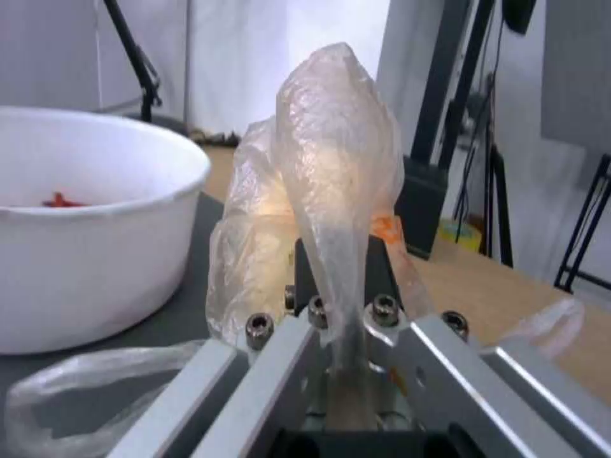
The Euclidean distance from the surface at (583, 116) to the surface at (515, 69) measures 1.1 meters.
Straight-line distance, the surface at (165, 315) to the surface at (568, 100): 1.7 meters.
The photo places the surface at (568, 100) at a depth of 1.3 meters.
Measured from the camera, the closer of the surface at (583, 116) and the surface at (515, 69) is the surface at (583, 116).
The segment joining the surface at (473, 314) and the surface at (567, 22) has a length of 1.3 meters.
